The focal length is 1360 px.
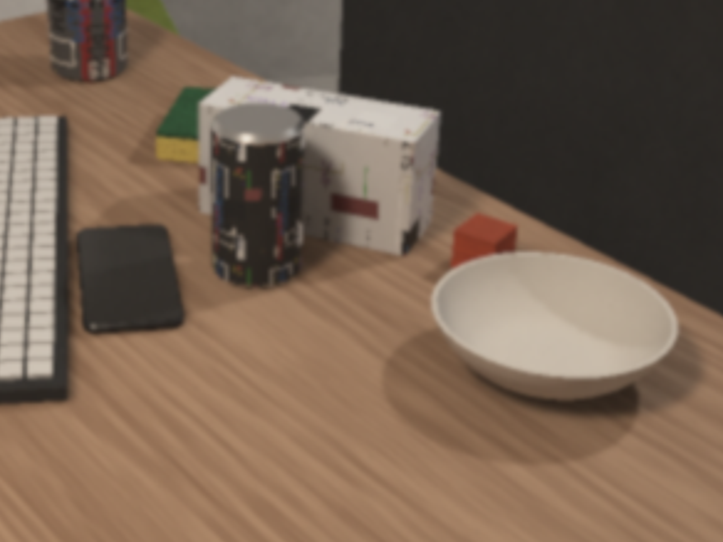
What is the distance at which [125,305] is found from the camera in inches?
36.91

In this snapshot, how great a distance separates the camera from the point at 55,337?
34.90 inches

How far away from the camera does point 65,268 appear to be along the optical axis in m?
0.968

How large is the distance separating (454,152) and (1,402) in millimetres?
960

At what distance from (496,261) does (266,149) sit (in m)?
0.177

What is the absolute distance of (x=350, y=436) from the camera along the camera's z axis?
835mm

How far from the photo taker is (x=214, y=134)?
937 millimetres

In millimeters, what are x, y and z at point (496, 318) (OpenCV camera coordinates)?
(91, 32, 946)

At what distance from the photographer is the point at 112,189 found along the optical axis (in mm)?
1113

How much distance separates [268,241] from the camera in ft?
3.149

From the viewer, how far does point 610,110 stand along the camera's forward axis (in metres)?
1.492

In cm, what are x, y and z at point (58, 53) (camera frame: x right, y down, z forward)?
(-29.5, -21.3, 130.0)

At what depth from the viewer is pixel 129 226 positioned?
1040 millimetres

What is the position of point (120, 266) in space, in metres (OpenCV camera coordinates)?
(-0.177, -0.003, 0.986)
